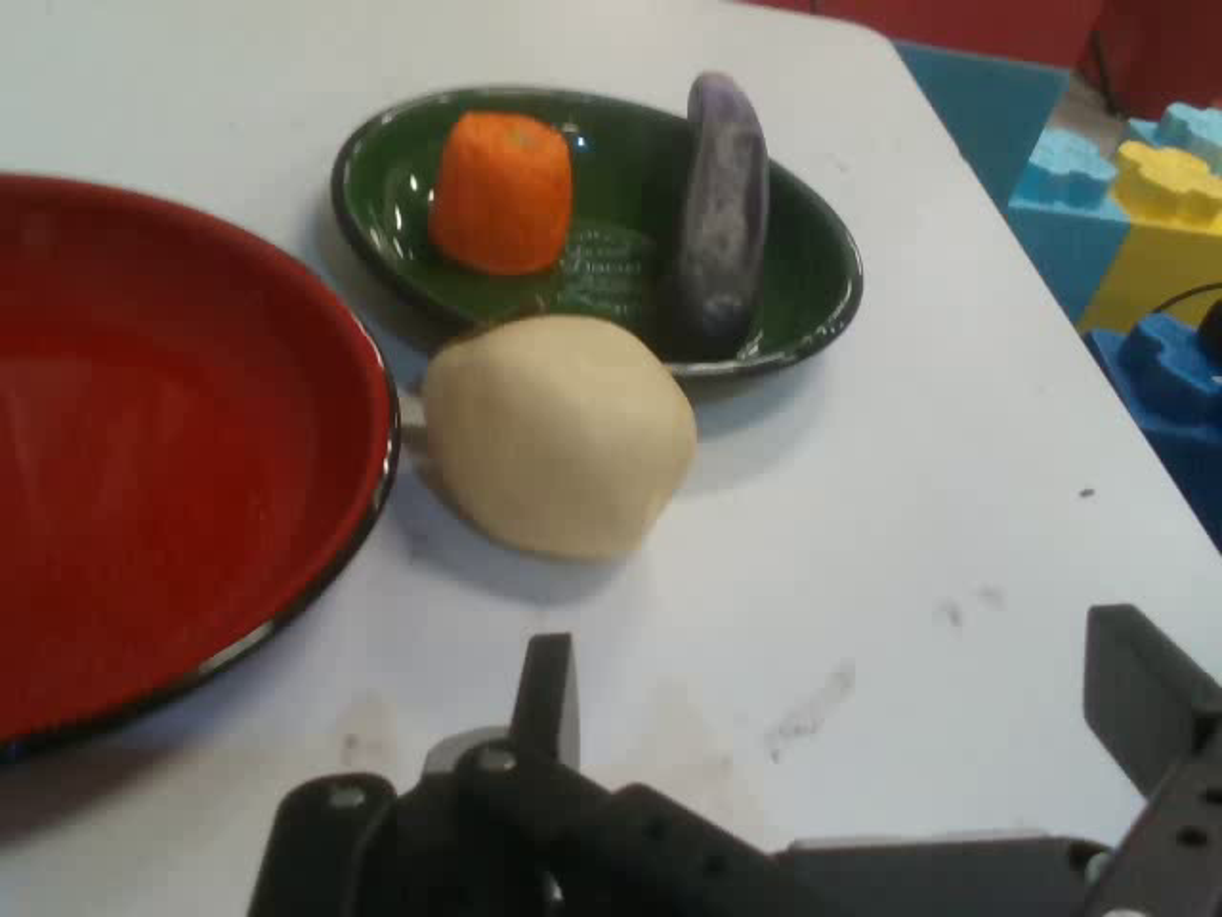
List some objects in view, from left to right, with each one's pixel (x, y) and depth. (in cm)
red plate: [197, 436]; 37.3 cm
orange toy vegetable: [505, 191]; 46.6 cm
beige round toy: [566, 436]; 33.8 cm
green oval bowl: [632, 161]; 56.7 cm
purple toy eggplant: [707, 306]; 45.7 cm
blue plastic block: [995, 109]; 118.0 cm
blue plastic block: [1060, 211]; 128.0 cm
blue plastic block: [1159, 369]; 100.5 cm
yellow plastic block: [1173, 245]; 132.1 cm

